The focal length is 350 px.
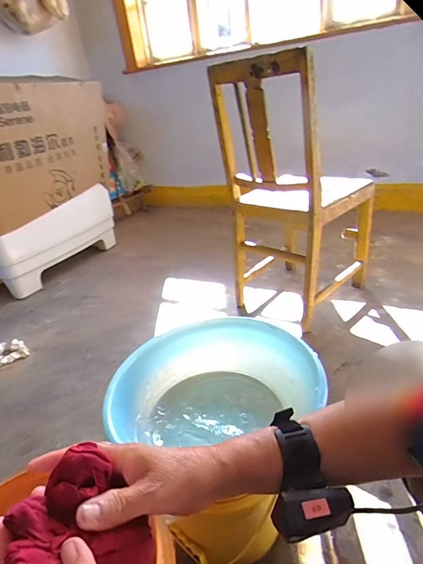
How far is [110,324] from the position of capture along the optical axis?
4.705 feet

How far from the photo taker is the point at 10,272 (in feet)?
5.49

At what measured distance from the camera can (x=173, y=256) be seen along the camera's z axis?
6.531 ft

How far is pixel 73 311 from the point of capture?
1578 mm

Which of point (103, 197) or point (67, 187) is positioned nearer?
point (67, 187)

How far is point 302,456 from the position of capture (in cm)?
32.3

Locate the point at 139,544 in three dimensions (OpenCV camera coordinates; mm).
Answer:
(-55, 201, 272)

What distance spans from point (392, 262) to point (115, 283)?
4.333 ft

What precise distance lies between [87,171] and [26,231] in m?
0.50

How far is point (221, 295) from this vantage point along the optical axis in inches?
60.21

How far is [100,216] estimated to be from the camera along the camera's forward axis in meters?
2.08

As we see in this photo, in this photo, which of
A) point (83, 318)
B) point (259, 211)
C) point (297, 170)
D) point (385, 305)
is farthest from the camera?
point (297, 170)

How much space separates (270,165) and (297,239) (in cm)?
56.5

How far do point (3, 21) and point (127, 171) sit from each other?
1116 mm

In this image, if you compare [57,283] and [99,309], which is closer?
[99,309]

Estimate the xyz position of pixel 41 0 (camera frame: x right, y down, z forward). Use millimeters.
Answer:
(-1024, -1700, 2139)

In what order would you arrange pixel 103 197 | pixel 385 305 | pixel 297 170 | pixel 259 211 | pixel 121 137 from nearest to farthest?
pixel 259 211, pixel 385 305, pixel 103 197, pixel 297 170, pixel 121 137

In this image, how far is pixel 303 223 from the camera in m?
1.11

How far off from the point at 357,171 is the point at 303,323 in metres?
1.25

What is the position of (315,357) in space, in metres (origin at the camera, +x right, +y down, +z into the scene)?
(0.174, 0.127, 0.594)

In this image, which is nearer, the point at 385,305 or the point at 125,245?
the point at 385,305

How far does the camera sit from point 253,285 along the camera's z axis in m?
1.59

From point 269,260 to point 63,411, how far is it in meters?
0.91
